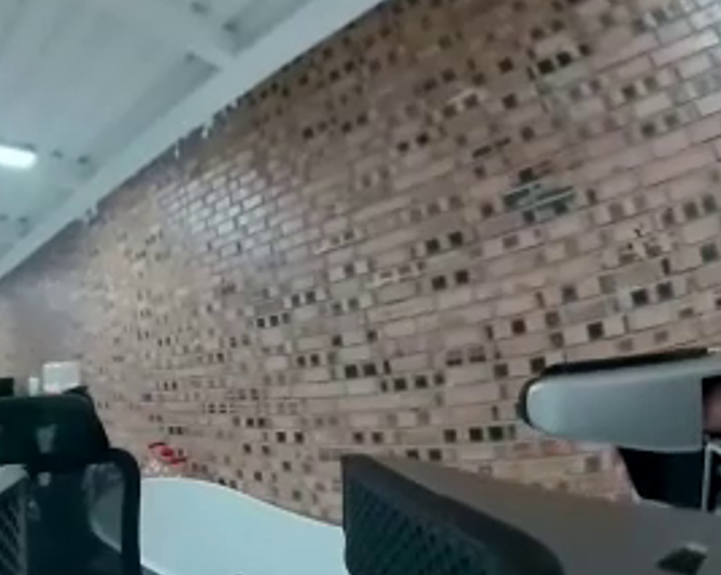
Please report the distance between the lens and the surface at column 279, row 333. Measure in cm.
169.2 centimeters.
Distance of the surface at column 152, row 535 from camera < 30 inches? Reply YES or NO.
NO.
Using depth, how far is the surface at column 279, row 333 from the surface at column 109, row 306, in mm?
1425 millimeters.
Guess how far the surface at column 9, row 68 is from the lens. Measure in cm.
147.5 centimeters.
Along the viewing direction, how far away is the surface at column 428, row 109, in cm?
144.9 centimeters.
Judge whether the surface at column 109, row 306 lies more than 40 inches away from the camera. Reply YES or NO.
YES.
